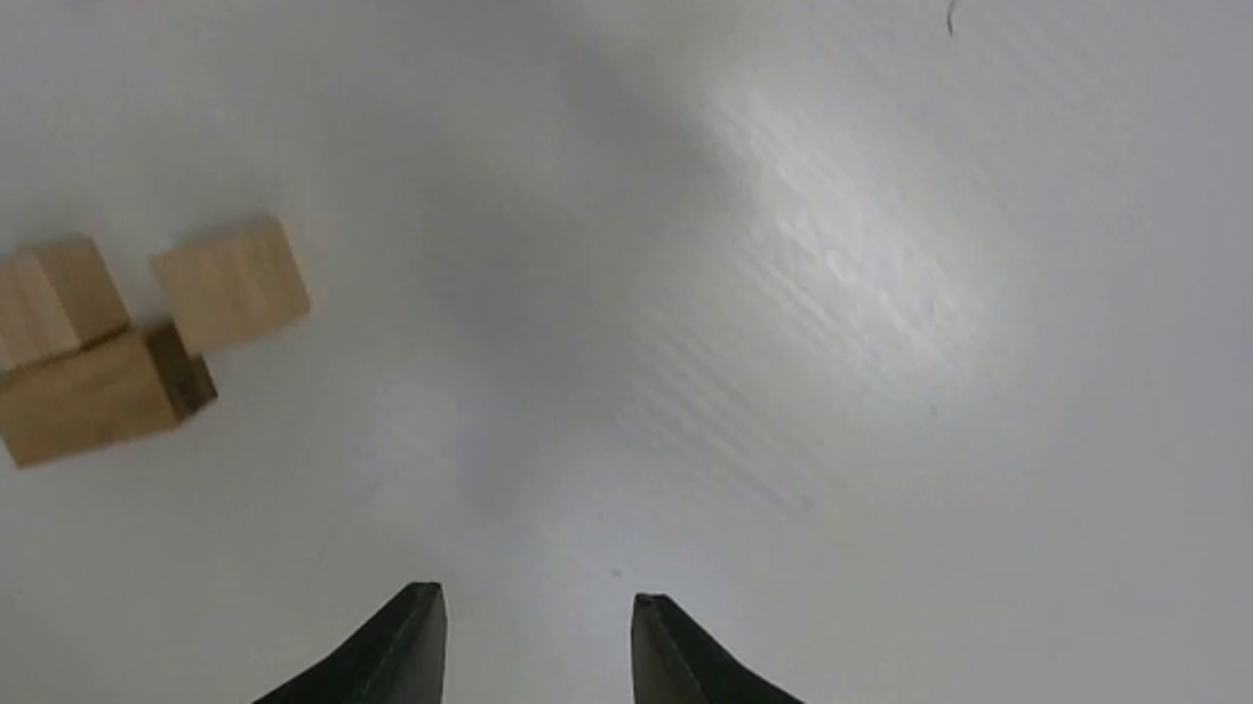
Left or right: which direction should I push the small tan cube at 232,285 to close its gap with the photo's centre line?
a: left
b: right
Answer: b
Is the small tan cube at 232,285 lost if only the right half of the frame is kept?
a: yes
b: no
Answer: a
